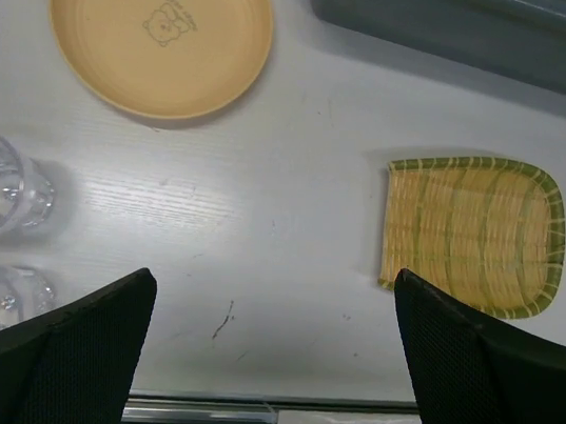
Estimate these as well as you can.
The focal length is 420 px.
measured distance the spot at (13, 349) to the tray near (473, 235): 45.5 cm
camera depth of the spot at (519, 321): 45.3 cm
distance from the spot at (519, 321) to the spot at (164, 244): 39.2 cm
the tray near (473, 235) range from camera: 44.9 cm
